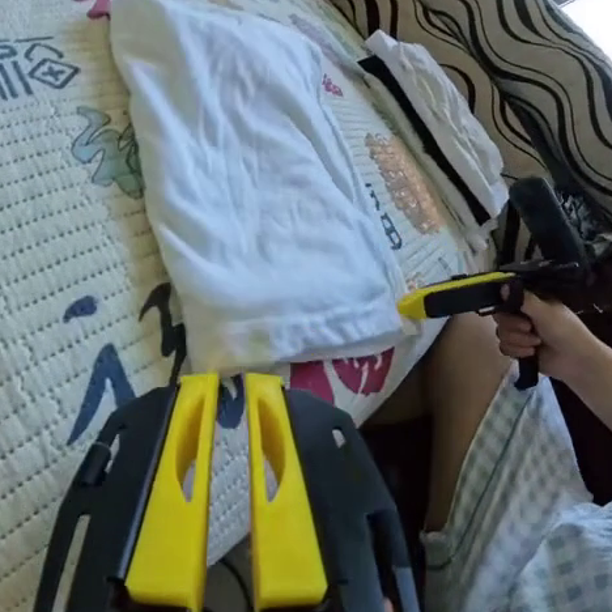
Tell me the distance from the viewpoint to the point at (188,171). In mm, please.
About 205 mm from the camera.
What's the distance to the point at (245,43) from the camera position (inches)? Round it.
Roughly 10 in from the viewpoint.
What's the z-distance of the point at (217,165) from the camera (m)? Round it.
Its depth is about 0.23 m.
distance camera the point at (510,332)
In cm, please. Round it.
Somewhere near 31 cm.
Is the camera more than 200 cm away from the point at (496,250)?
No.
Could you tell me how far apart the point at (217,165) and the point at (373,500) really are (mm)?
Just about 213 mm.
